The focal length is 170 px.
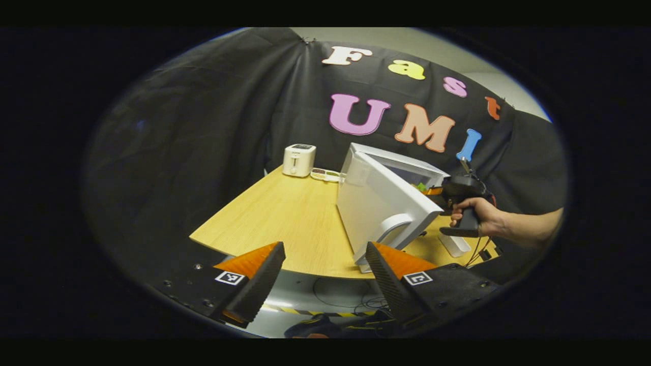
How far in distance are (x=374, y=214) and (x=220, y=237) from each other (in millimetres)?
336

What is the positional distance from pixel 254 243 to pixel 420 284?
0.34 metres

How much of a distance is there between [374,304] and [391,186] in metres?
1.10

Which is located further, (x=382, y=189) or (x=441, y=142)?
(x=441, y=142)

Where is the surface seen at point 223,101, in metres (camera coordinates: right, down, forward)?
(-0.399, -0.372, 0.460)

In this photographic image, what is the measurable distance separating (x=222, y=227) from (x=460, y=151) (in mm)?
1245

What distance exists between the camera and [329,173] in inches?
35.21

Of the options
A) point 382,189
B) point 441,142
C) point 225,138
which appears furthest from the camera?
point 441,142

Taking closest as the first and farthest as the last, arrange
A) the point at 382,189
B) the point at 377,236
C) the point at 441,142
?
1. the point at 377,236
2. the point at 382,189
3. the point at 441,142

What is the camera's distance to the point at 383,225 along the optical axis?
8.16 inches

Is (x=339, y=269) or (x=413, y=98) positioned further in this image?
(x=413, y=98)

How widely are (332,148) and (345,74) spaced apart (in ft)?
1.59

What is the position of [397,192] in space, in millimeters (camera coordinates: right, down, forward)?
(113, 12, 235)

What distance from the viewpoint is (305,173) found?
77.3 cm

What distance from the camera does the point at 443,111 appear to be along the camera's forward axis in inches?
26.44

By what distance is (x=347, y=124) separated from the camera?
2.639 ft

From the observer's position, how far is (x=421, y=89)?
643 mm

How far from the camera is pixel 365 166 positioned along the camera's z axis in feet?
1.22

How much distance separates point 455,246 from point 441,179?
0.27 m

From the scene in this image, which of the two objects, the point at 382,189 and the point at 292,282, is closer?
the point at 382,189

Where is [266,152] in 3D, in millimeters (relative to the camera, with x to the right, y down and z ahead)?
(-363, -233, 943)

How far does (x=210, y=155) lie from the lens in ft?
1.74

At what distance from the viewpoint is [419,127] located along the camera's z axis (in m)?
0.76
